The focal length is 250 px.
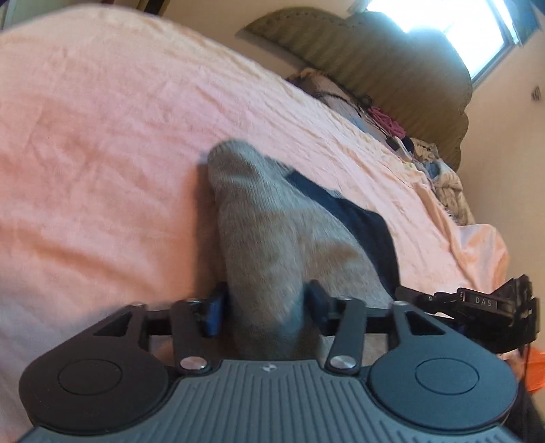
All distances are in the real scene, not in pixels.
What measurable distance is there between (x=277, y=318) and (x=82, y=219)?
0.413ft

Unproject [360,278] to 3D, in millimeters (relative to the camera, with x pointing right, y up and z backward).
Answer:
(59, -33, -155)

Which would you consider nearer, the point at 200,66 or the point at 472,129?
the point at 200,66

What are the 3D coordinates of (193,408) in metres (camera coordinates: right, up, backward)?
(-0.017, -0.040, -0.044)

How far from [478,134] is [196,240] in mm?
2379

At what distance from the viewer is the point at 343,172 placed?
0.387 meters

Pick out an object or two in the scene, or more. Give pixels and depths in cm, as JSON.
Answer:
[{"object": "padded green headboard", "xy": [391, 58], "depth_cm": 109.5}, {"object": "pink bed sheet", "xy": [102, 136], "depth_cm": 16.3}, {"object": "grey knit garment", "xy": [259, 218], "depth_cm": 14.7}]

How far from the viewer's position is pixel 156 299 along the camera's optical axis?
0.421 feet

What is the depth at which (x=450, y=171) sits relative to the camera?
109.3cm

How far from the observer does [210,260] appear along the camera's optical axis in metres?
0.164

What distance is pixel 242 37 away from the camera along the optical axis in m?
1.002

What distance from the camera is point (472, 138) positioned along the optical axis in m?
1.526

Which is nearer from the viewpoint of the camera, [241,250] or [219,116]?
[241,250]

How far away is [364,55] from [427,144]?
2.619 ft

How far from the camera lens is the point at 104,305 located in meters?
0.108

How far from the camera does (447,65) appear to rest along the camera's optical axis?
108.0 centimetres

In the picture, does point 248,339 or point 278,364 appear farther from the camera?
point 248,339

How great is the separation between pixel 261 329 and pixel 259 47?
4.406ft
